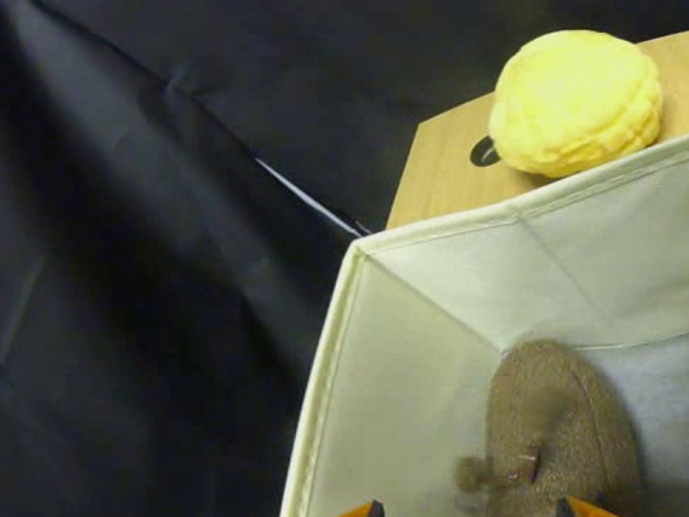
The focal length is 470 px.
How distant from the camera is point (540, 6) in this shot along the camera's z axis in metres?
0.50

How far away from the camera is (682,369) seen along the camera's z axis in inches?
8.29

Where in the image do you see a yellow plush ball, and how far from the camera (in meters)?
[575, 101], 0.294 meters

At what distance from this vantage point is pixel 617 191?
15.8 centimetres

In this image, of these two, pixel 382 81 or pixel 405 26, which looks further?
pixel 382 81

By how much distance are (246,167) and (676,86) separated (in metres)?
0.69

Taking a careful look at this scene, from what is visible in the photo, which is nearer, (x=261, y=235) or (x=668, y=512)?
(x=668, y=512)

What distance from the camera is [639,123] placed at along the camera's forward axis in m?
0.28

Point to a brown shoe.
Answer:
(557,439)

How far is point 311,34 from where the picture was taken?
65.5 centimetres

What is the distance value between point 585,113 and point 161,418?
2.287ft

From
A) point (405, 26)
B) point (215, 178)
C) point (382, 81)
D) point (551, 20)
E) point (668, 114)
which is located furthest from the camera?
point (215, 178)

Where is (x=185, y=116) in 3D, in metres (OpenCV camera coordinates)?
(-0.294, -0.290, 0.767)

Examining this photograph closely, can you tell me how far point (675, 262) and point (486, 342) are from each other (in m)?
0.14

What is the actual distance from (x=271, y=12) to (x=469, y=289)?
25.11 inches

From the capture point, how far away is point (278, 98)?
0.76 metres

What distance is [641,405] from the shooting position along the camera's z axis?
0.22m

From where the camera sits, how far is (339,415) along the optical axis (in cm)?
20.5

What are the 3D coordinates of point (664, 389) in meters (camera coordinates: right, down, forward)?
(0.182, 0.085, 0.214)
